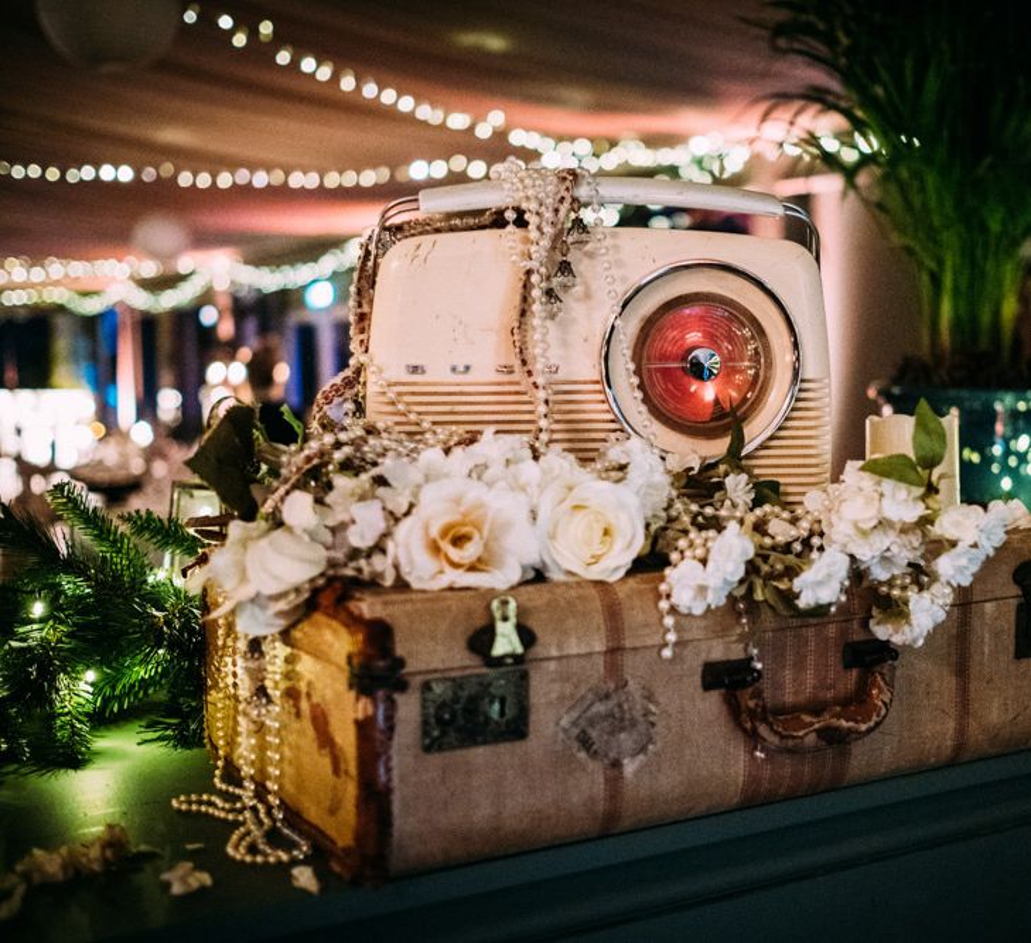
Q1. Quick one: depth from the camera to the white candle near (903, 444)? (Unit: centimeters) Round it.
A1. I'd say 115 centimeters.

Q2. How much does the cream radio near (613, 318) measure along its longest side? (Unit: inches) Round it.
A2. Around 13 inches long.

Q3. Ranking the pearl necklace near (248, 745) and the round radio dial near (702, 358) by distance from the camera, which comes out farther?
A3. The round radio dial is more distant.

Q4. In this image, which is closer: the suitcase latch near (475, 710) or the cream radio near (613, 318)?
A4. The suitcase latch is closer to the camera.

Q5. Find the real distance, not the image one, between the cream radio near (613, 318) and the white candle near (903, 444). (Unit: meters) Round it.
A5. About 0.23 meters apart.

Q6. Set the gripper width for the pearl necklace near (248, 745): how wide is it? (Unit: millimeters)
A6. Close to 44 millimeters.

